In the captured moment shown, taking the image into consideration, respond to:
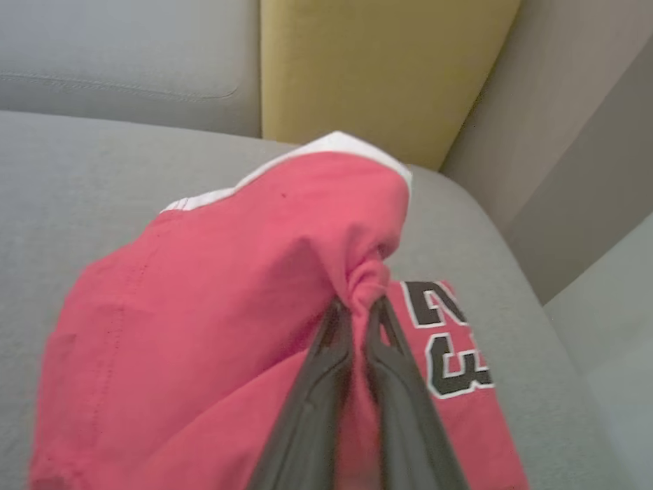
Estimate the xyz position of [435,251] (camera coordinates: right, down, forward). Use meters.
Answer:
(0.117, 0.007, 0.363)

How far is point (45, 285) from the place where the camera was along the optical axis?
23.5 cm

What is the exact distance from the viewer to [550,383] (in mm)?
273

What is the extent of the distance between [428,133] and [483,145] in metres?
0.086

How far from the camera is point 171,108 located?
537 millimetres

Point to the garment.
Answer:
[221,324]

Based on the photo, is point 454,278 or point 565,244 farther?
point 565,244

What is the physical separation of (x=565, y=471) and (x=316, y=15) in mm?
510

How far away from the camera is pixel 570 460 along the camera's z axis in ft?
0.746

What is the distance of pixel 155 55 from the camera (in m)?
0.573

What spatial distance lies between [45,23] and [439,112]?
60.3 cm

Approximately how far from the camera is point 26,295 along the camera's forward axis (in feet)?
0.747

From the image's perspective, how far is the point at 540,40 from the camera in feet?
1.396

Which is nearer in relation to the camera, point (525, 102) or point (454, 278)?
point (454, 278)

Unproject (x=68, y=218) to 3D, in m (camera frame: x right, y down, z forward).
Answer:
(-0.196, -0.019, 0.278)

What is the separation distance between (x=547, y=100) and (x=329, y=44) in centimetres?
27.7

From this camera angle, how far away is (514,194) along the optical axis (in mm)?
464

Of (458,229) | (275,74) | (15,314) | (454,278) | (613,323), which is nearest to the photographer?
(15,314)
